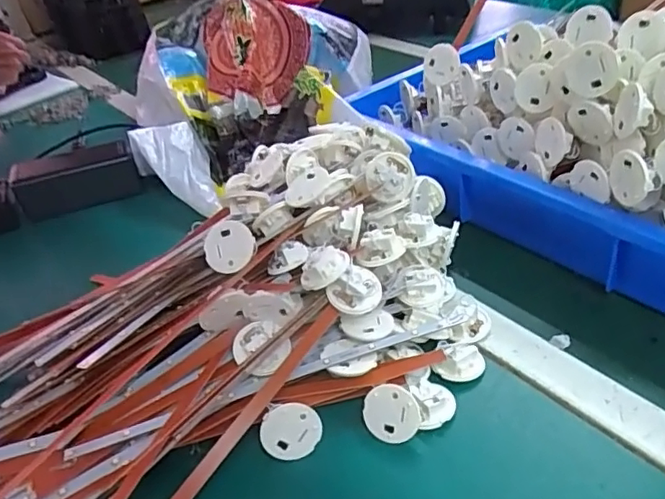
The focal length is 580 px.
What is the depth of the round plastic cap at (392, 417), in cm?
37.9
